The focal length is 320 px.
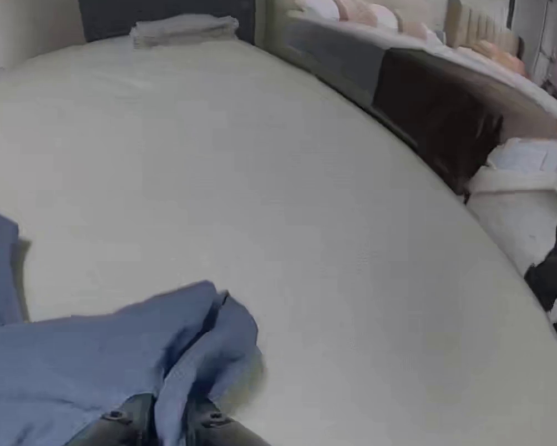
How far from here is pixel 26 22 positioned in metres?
1.60

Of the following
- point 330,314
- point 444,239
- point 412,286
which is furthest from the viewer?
point 444,239

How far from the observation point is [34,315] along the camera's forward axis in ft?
0.51

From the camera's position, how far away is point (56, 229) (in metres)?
0.21

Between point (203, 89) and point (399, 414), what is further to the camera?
point (203, 89)

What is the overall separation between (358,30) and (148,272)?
2110mm

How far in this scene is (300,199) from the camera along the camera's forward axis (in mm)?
295

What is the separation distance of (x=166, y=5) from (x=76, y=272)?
2743 millimetres

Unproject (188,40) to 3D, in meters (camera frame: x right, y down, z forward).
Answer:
(-0.212, -0.521, 0.777)

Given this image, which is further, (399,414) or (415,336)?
(415,336)

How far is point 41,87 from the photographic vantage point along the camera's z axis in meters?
0.50

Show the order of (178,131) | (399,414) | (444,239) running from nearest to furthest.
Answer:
1. (399,414)
2. (444,239)
3. (178,131)

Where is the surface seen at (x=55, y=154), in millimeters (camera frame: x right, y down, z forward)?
(-255, -91, 301)

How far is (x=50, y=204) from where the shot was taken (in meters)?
0.24

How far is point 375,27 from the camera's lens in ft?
7.49

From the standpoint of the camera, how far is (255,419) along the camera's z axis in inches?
5.81

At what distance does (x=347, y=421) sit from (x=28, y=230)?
28.3 cm

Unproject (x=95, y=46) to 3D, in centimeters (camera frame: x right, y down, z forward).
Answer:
(-54.7, -61.4, 82.2)

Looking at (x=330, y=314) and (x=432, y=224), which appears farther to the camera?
(x=432, y=224)

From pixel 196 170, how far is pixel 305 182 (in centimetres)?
10.8

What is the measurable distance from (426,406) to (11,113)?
2.245 ft

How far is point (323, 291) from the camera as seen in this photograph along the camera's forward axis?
0.726 ft

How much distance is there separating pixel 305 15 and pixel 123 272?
2.54m
